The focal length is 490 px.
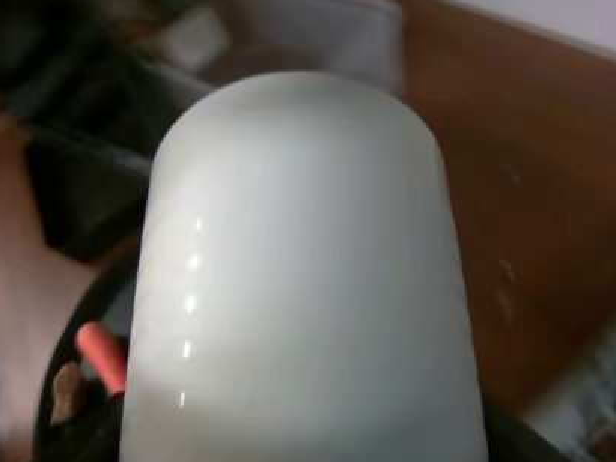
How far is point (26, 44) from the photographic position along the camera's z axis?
0.744 ft

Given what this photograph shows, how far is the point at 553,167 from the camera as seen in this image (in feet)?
1.456

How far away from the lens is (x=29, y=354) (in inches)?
20.48

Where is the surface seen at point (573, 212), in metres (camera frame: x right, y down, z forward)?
(0.222, -0.015, 0.412)

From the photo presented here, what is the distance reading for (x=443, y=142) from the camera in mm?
506

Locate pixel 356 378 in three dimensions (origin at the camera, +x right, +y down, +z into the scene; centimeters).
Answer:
(0.6, 2.0, 6.4)

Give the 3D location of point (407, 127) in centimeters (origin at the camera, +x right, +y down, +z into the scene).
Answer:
(1.8, -1.9, 8.9)

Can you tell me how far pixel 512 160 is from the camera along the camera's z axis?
463 mm

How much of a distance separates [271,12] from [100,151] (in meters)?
0.508

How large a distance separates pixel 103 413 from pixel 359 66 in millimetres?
465

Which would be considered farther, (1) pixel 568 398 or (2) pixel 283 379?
(1) pixel 568 398

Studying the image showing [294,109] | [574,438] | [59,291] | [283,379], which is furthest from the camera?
[59,291]

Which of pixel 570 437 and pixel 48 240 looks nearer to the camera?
pixel 570 437

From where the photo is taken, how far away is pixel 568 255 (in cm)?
39.2

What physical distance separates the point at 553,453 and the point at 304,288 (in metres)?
0.043

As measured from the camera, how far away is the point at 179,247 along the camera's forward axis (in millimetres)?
77

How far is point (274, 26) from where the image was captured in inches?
27.33

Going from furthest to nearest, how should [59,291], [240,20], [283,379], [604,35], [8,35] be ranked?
1. [240,20]
2. [59,291]
3. [604,35]
4. [8,35]
5. [283,379]

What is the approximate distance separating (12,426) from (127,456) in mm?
505

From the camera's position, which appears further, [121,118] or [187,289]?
[121,118]

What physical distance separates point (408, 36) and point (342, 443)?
2.092ft

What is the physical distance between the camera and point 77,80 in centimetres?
23.6

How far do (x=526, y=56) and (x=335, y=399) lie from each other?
568mm
